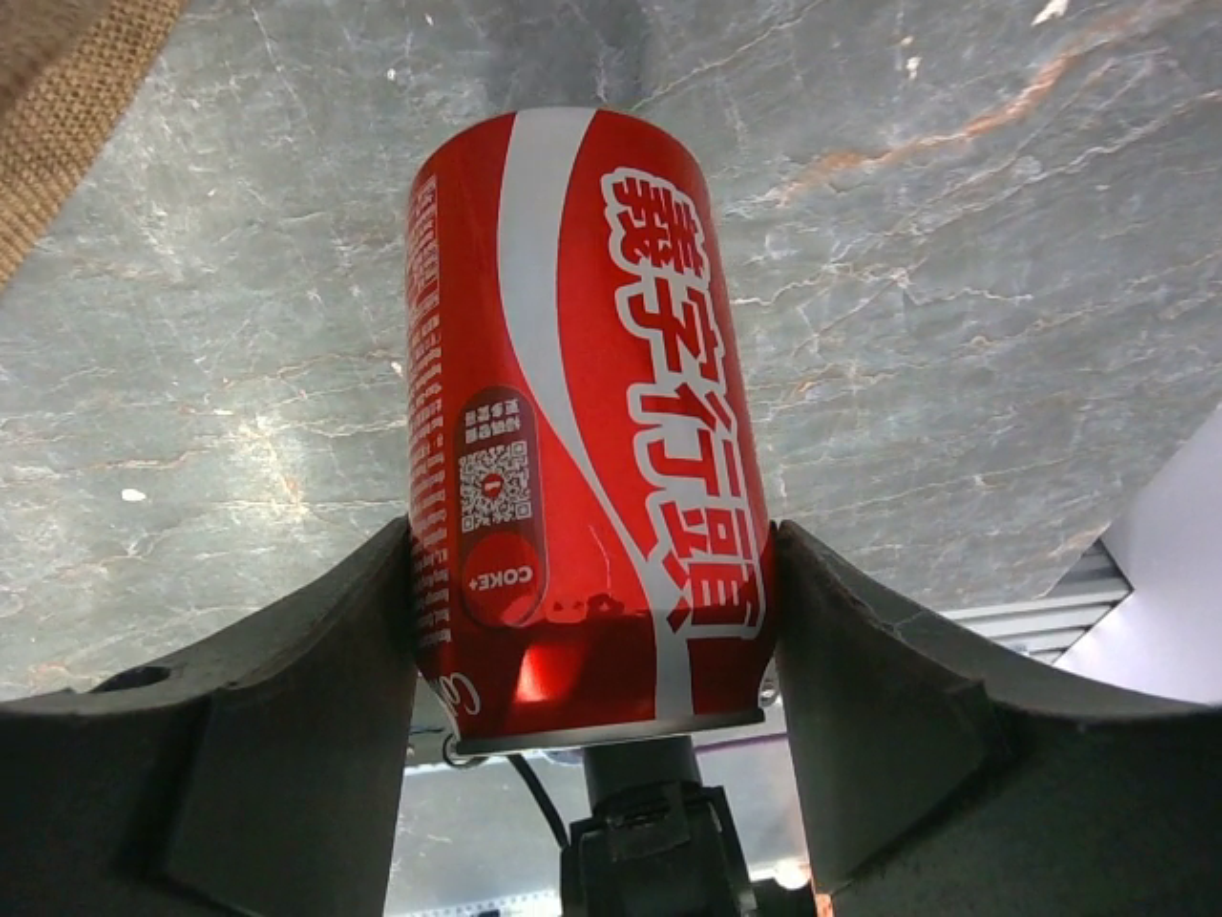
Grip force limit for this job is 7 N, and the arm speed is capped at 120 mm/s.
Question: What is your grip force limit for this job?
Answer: Your grip force limit is 7 N.

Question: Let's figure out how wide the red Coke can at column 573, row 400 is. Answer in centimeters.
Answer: ~6.1 cm.

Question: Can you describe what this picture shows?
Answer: A red and white soda can with large Chinese characters is between your dark gripper fingers, above a gray veined surface with a piece of brown woven fabric at the upper left.

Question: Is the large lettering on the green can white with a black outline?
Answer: The can is actually red, and its large characters are red with a white outline.

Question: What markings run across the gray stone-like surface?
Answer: It has thin, irregular pale and rusty-brown veins running across it, like marble.

